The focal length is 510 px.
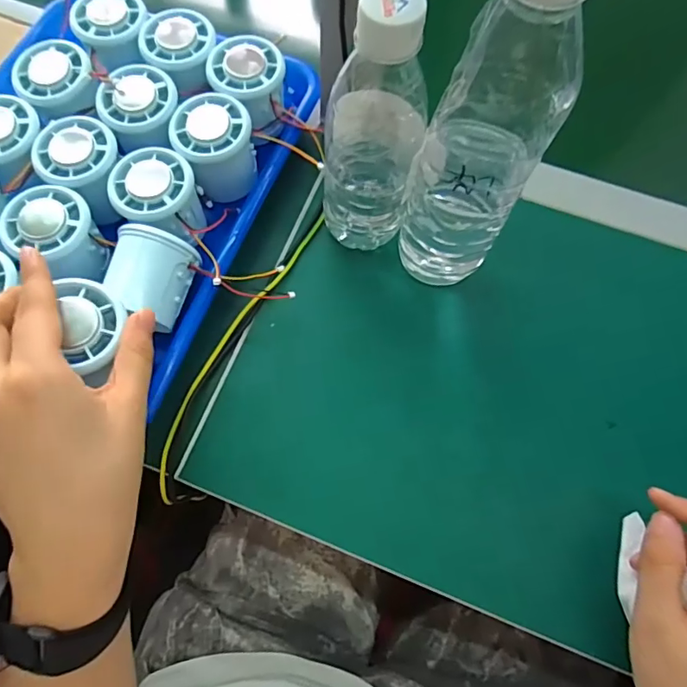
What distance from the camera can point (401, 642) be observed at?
1.606ft

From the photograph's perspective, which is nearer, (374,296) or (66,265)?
(66,265)

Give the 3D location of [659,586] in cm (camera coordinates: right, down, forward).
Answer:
(16.8, 13.0, 27.7)

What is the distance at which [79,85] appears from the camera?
0.361 metres

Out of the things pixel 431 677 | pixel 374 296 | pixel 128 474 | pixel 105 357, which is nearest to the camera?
pixel 128 474

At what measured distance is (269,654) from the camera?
419 mm

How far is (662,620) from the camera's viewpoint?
268 millimetres

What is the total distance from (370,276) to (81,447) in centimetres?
23.9

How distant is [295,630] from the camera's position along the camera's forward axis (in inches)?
17.19

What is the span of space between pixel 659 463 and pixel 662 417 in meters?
0.034

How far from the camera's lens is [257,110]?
0.380 m

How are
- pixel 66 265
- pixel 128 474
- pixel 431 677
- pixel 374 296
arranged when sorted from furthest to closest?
pixel 431 677
pixel 374 296
pixel 66 265
pixel 128 474

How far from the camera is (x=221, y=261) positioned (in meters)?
0.345

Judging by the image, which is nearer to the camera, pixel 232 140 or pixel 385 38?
pixel 385 38

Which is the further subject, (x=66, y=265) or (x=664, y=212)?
(x=664, y=212)

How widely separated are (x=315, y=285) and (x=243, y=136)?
0.115 meters

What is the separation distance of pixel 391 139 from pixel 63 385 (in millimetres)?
260

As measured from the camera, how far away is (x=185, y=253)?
1.087 ft

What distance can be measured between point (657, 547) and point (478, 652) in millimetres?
227

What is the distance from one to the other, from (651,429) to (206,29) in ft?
1.445

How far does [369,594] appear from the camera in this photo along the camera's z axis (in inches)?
19.22

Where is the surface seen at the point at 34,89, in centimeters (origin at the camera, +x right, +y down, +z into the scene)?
(-22.5, -18.4, 36.0)

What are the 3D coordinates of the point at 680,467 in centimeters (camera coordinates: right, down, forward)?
(23.1, 8.5, 36.0)
